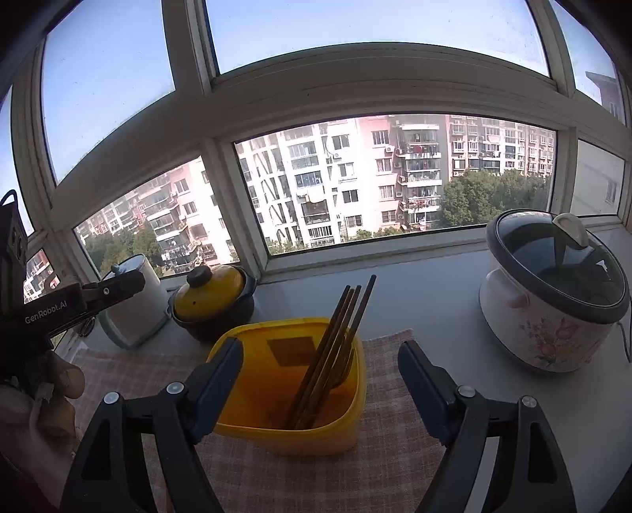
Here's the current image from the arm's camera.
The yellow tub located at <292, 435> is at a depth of 0.140 metres.
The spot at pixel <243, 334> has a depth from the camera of 0.239 metres.
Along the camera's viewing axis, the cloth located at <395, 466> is 0.200 metres out.
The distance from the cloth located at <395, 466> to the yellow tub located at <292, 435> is 0.160 metres.
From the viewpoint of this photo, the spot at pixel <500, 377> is 0.247 metres away.
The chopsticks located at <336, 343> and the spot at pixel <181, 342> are 0.380 metres apart.
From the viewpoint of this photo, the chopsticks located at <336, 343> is 0.212 metres away.
